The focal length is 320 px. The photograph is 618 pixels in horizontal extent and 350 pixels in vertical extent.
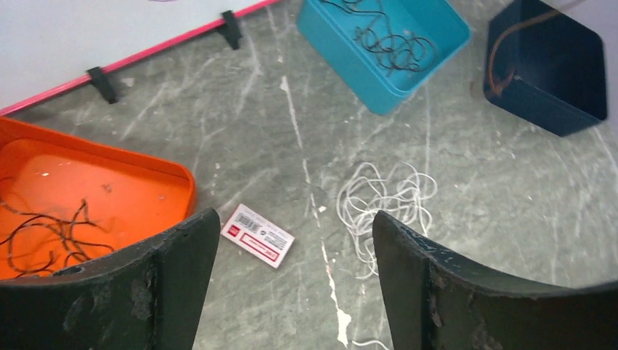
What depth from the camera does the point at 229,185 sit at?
1.143ft

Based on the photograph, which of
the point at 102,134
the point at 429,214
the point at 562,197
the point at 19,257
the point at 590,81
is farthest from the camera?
the point at 590,81

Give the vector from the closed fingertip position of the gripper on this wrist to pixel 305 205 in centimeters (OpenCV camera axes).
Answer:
(0.3, 1.6, 21.8)

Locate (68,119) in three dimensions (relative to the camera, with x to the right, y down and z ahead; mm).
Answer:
(-246, -59, 319)

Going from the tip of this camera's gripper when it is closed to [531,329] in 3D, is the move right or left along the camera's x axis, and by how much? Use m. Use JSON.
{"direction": "right", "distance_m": 0.041}

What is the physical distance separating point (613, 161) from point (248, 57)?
64.9 centimetres

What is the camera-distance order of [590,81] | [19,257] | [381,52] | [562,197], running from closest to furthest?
[19,257], [381,52], [562,197], [590,81]

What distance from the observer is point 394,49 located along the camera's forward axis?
1.523 ft

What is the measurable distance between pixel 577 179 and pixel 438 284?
1.981 ft

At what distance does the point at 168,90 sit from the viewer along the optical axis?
14.05 inches

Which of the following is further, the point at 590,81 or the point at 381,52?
the point at 590,81

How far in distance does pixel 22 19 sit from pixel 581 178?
757 millimetres

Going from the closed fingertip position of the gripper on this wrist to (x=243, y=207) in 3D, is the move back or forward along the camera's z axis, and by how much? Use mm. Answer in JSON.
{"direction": "forward", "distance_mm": 181}

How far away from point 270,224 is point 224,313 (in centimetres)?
9.9

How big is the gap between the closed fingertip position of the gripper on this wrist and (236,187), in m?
0.214

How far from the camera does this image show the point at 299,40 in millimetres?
426

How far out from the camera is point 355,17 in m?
0.461

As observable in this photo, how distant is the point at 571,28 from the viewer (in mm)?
534

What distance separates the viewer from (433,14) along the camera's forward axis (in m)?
0.469

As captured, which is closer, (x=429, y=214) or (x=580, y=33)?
(x=429, y=214)

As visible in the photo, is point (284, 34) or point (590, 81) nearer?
point (284, 34)

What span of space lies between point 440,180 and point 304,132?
20.1cm

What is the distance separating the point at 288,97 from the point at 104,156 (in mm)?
214

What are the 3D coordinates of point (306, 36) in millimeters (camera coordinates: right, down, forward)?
(-2, -191, 428)

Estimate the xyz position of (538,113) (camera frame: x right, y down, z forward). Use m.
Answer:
(0.364, -0.100, 0.491)

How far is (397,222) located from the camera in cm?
11.9

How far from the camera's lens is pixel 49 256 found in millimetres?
283
